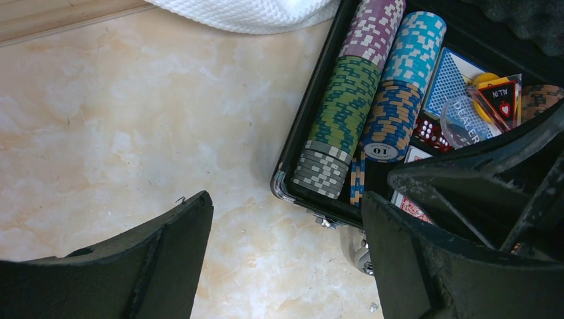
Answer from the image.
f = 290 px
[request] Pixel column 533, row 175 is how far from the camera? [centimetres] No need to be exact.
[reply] I'd say 11 cm.
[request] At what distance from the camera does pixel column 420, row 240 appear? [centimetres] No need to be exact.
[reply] Pixel column 420, row 240 sits about 8 cm away.
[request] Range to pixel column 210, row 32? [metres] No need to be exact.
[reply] 0.24 m, roughly.
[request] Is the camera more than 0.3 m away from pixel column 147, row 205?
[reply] nope
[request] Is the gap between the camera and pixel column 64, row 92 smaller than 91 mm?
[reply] nope
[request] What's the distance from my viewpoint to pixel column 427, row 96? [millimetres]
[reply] About 257 mm.
